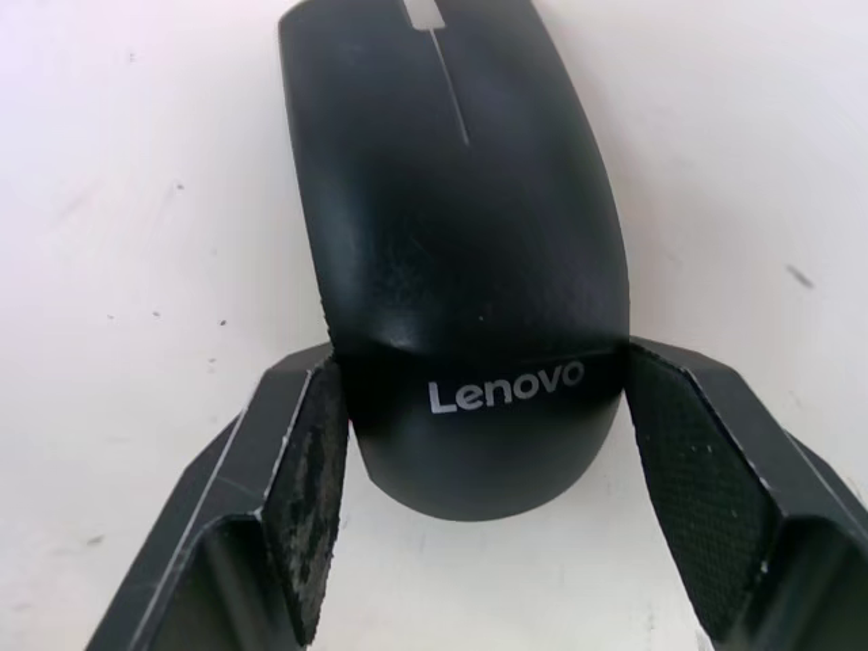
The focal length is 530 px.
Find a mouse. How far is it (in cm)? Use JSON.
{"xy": [465, 238], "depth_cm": 8.4}
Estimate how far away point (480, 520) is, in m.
0.09
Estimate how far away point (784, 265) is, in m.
0.11
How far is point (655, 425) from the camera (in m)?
0.08
